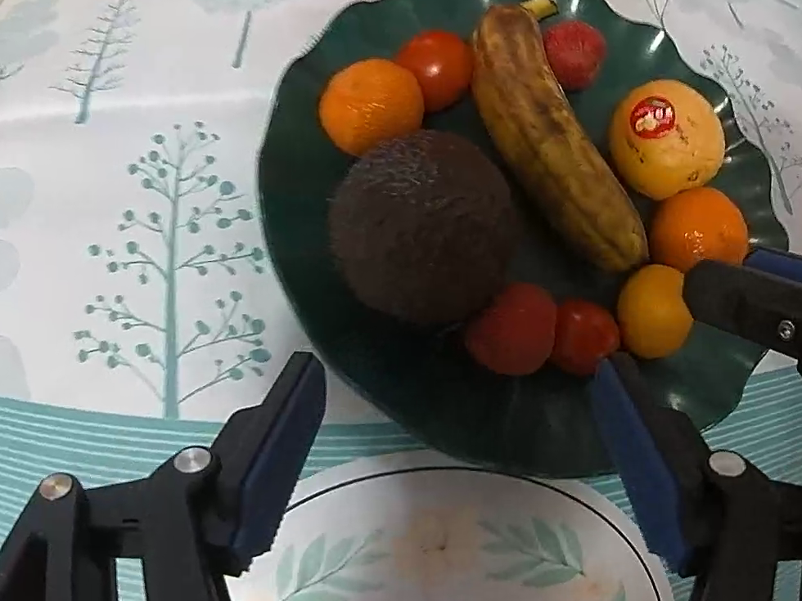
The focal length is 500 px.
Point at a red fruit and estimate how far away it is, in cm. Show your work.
Location: (508, 338)
Edge pixels: (483, 365), (551, 299)
Size in pixels = √((551 − 483)² + (365 − 299)²) = 95 px
Actual size ≈ 3.2 cm
Depth = focal length × actual size / size in pixels = 500 × 3.2 / 95 = 16.8 cm
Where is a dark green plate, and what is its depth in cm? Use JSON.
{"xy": [531, 423], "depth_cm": 16.8}
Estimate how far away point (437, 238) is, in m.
0.145
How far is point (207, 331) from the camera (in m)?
0.171
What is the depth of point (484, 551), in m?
0.159
